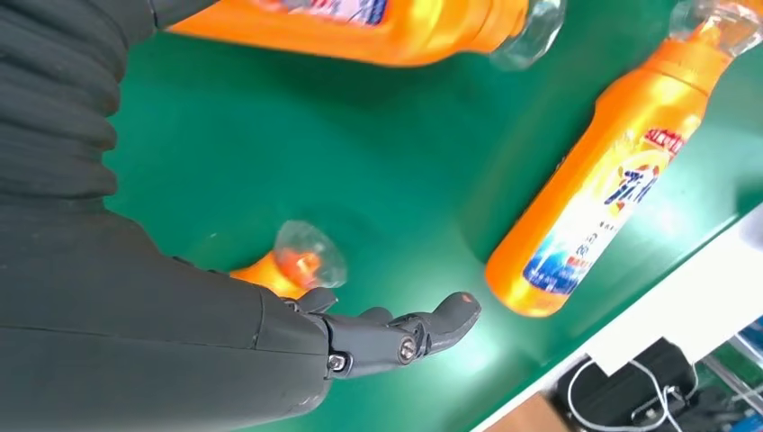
What is the length of the printed label located at <634, 162> at its widest or tallest, whichever is longer? No need to be exact. Write numbers in words. Seventeen centimetres.
